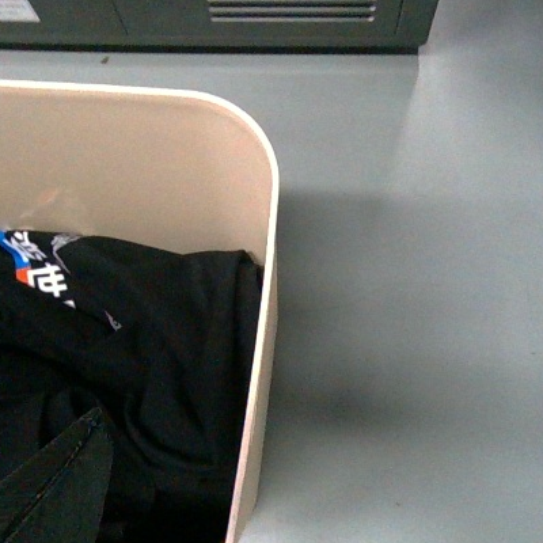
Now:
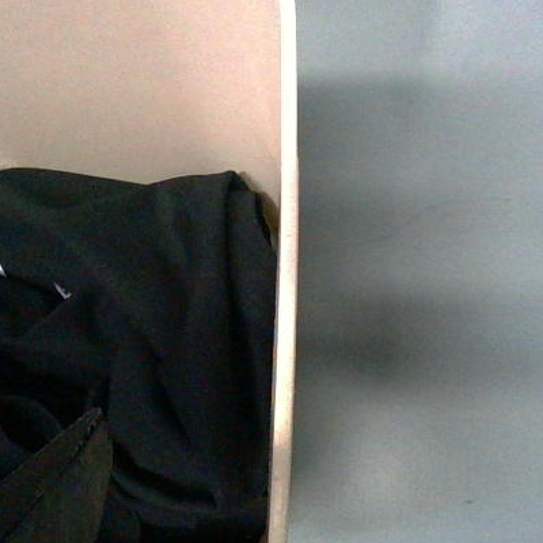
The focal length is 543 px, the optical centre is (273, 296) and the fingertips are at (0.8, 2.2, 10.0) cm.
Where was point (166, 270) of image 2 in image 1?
[192, 311]
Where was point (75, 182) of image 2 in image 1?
[136, 249]
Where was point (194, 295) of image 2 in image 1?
[211, 328]
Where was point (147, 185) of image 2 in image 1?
[184, 255]
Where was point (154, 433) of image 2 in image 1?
[175, 420]
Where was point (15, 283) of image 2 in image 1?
[82, 314]
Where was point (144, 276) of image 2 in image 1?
[176, 314]
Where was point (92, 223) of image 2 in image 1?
[144, 277]
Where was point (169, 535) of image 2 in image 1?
[174, 500]
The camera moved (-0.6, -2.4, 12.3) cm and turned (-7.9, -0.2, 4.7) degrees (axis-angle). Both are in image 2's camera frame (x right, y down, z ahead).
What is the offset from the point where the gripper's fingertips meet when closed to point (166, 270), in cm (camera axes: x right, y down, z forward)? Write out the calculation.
Same point in image 1: (192, 311)
Lens distortion: small
Without the rotation = (192, 311) rotated by (7.9, 0.2, -4.7) degrees = (192, 243)
Shift in y = 243 - 270 = -27 px
Pixels from centre = 243 - 296 = -53 px
Depth = (focal length · move down - pixels from centre · move ahead) / shift = (543 · (-2.4) - (-53) · 12.3) / (-27) = (-1303.2 - (-651.9)) / (-27) = -651.3 / (-27) = 24.1 cm
Right of the camera = (x - centre x) · depth / focal length = (166 - 273) · 24.1 / 543 = -4.7 cm
Down from the camera = (y - centre y) · depth / focal length = (270 - 296) · 24.1 / 543 = -1.2 cm
Offset = (right, down, depth) - fingertips = (-4.7, -1.2, 24.1) - (0.8, 2.2, 10.0) = (-5.5, -3.4, 14.1) cm
Between the fingers? no
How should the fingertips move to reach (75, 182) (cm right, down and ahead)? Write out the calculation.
Same point in image 1: (136, 249)
Lens distortion: small
Without the rotation = (136, 249) rotated by (7.9, 0.2, -4.7) degrees = (129, 184)
Shift in x = 129 - 75 = 54 px
Pixels from centre = 129 - 273 = -144 px
Depth = (focal length · move right - pixels from centre · move ahead) / shift = (543 · (-0.6) - (-144) · 12.3) / 54 = (-325.8 - (-1771.2)) / 54 = 1445.4 / 54 = 26.8 cm
Right of the camera = (x - centre x) · depth / focal length = (75 - 273) · 26.8 / 543 = -9.8 cm
Down from the camera = (y - centre y) · depth / focal length = (182 - 296) · 26.8 / 543 = -5.6 cm
Offset = (right, down, depth) - fingertips = (-9.8, -5.6, 26.8) - (0.8, 2.2, 10.0) = (-10.6, -7.8, 16.8) cm
Between the fingers? no
